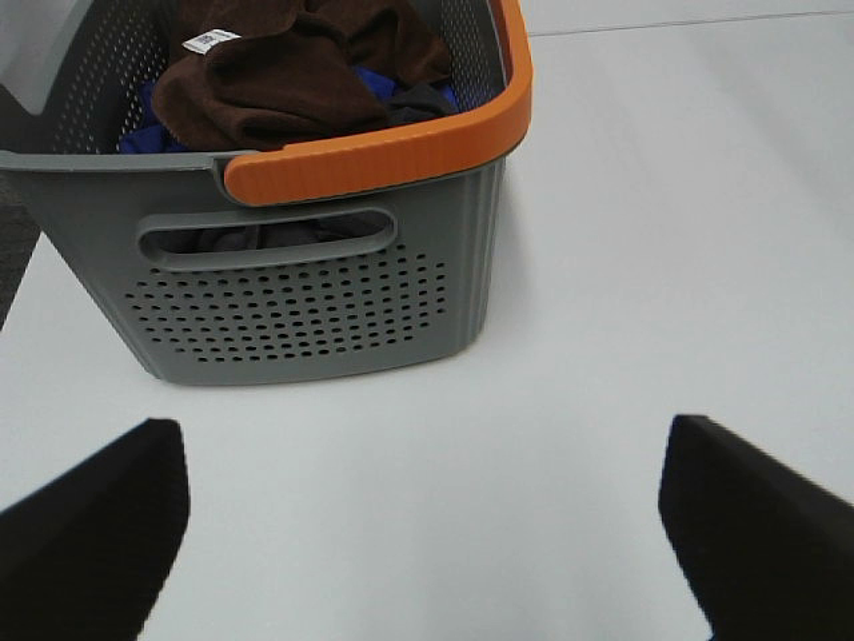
the blue cloth seen at (152,139) left-right offset relative to the gripper = left 0.178 meters
L/R offset from the fingertips to the brown towel seen at (271,87) = left 0.090 meters
TCP approach offset of the brown towel seen at (271,87) = 0.329 meters
